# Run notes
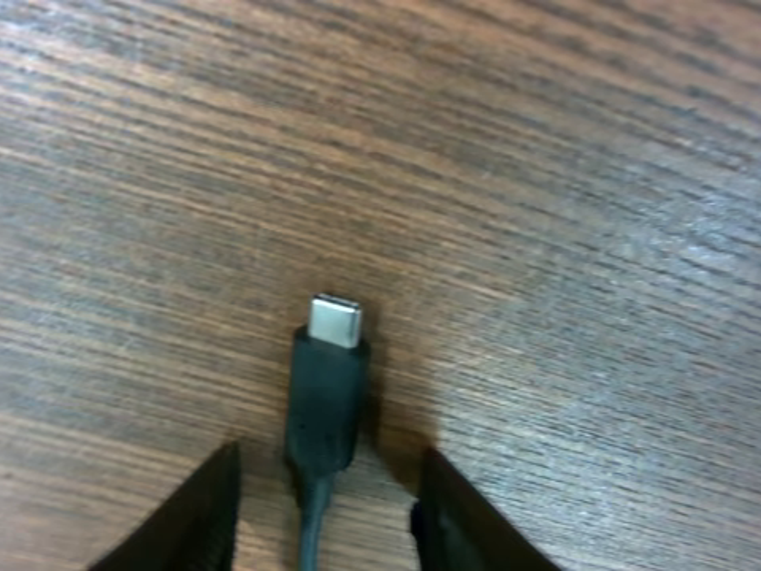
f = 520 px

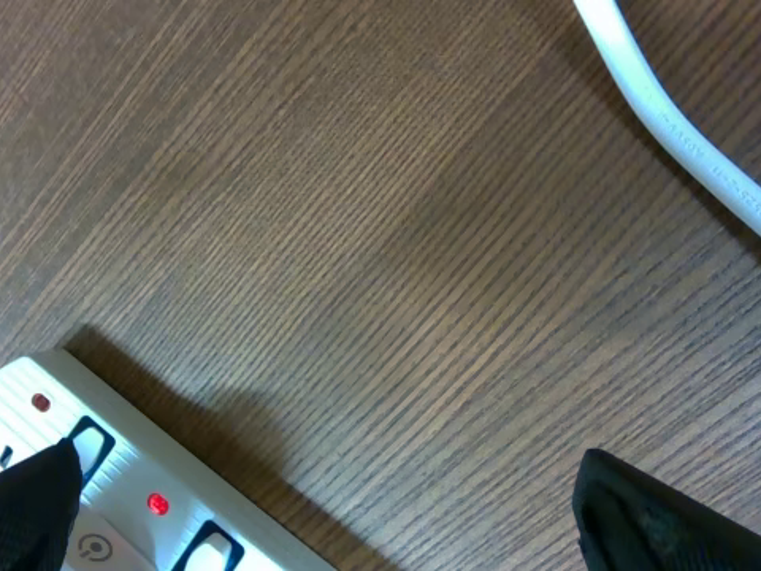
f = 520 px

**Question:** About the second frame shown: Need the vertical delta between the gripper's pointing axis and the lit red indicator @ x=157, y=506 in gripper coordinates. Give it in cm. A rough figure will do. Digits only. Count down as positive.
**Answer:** 6

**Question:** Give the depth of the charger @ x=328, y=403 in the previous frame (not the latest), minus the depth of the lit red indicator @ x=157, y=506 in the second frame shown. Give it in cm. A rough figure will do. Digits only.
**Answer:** -8

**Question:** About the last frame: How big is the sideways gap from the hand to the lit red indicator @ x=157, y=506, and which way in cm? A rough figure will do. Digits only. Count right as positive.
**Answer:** -5

